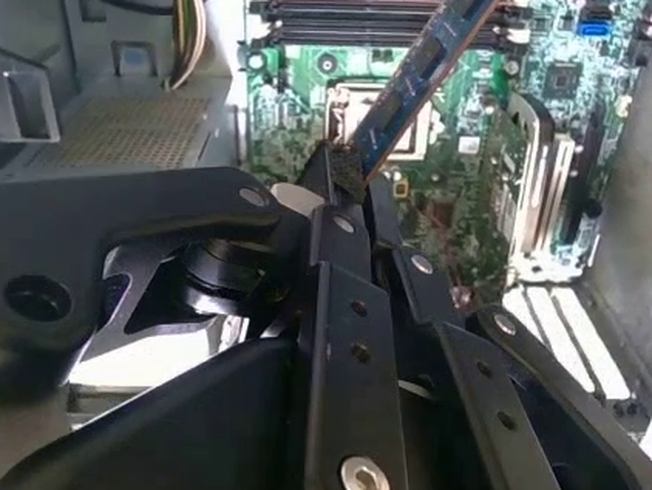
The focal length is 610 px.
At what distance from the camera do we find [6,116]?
0.238 m

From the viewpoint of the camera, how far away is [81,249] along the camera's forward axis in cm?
7.7

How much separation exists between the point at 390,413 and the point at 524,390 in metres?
0.040

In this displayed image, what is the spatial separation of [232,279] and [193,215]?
1.6cm

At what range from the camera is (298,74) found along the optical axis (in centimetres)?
37.3

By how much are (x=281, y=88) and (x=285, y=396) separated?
0.315 m

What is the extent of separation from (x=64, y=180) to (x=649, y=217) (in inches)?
14.55

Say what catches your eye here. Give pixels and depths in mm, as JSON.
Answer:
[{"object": "ram", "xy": [441, 51], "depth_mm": 140}]

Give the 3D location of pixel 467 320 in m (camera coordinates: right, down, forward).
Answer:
(0.026, 0.014, 0.114)

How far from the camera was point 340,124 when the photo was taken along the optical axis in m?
0.387

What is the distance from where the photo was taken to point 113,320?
9.2cm

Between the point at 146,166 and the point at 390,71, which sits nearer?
the point at 146,166

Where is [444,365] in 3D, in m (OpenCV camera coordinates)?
(0.018, 0.018, 0.091)

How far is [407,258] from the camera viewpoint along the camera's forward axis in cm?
12.8

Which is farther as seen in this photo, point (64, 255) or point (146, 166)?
point (146, 166)

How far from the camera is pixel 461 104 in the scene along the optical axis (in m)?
0.384

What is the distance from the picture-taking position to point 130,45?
37.0 centimetres

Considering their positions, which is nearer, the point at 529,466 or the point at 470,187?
the point at 529,466
